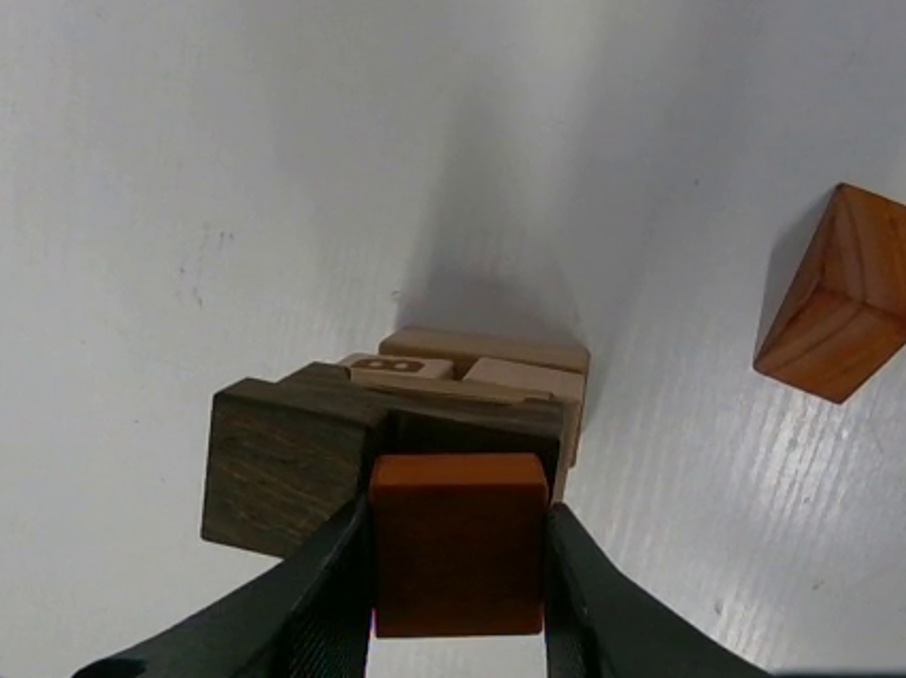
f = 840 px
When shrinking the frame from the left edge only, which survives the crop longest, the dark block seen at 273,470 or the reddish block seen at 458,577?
The reddish block
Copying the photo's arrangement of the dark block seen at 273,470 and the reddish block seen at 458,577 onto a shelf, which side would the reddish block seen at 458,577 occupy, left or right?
Right
